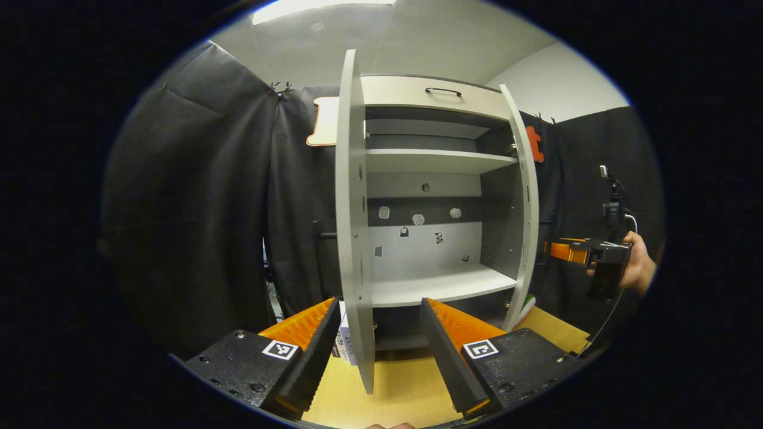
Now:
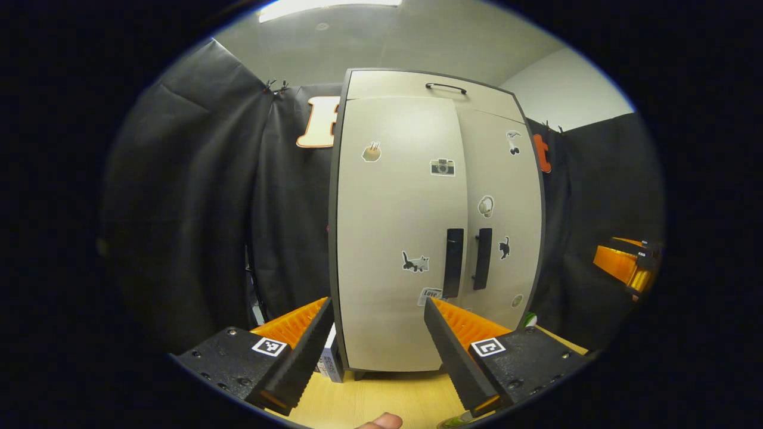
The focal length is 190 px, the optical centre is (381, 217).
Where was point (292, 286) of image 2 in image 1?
[309, 277]
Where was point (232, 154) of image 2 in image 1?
[246, 156]
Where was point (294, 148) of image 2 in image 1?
[303, 147]
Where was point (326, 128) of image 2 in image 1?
[333, 127]
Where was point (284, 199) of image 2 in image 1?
[297, 196]
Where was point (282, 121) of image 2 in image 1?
[289, 121]
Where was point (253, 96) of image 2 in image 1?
[260, 98]
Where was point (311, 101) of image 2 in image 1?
[316, 102]
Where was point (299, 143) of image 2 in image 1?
[309, 142]
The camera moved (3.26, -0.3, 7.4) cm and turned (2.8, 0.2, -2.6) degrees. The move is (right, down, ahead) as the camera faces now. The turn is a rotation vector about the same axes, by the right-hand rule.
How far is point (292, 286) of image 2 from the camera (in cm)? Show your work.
Match in image 1: (309, 277)
Lens distortion: too large to triangulate
Estimated depth ≈ 71.3 cm
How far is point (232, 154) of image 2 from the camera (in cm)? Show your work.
Match in image 1: (246, 156)
Lens distortion: too large to triangulate
Estimated depth ≈ 50.2 cm
